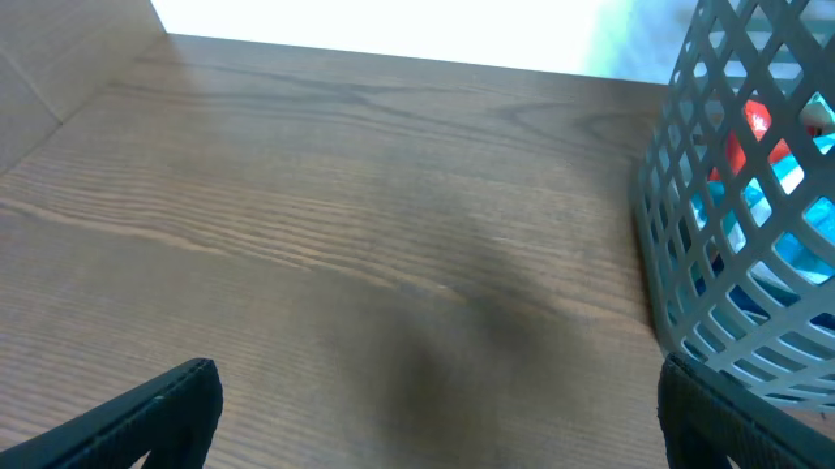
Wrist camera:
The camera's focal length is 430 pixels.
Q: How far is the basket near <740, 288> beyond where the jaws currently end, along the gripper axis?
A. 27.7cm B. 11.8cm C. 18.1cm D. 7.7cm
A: B
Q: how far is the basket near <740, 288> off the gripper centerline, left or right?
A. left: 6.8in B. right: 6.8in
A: B
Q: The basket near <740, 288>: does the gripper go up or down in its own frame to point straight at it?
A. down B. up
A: A
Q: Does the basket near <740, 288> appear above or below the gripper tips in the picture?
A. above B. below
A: A
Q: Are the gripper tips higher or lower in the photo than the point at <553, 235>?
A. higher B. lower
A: B
